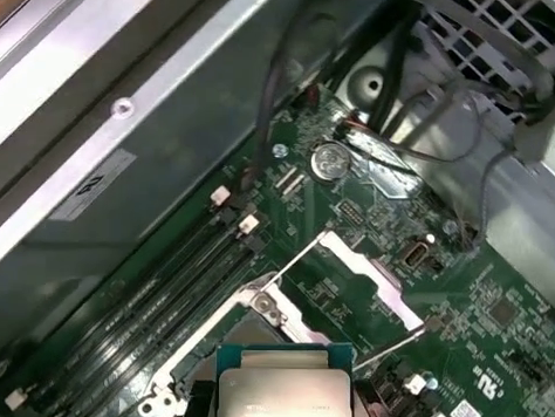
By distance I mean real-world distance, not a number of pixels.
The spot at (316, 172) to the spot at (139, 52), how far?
roughly 155 mm
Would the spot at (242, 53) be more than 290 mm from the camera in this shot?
nope
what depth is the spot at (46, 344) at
roughly 242 mm
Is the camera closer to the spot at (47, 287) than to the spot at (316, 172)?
yep
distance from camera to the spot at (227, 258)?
roughly 246 mm
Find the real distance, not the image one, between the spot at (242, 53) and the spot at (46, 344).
roughly 188 mm
